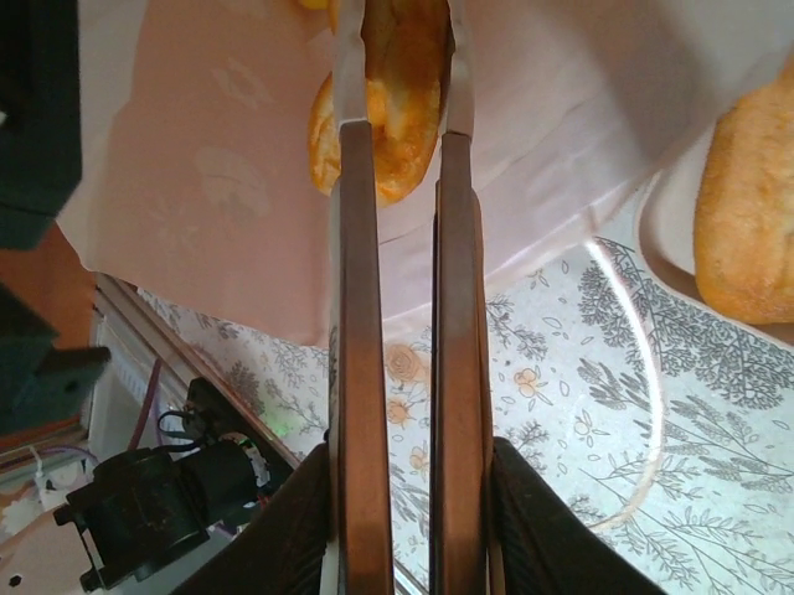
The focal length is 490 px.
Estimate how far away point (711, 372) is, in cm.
23.1
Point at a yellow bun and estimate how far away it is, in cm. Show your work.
Location: (746, 201)
Opposite edges: (744, 97), (744, 321)
Apparent size = 321 - 97 = 224 px
Actual size ~ 8.7 cm
Distance from the camera = focal length * actual size / apparent size = 490 * 8.7 / 224 = 19.0 cm
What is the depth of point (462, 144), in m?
0.107
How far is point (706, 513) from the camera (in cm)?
24.2
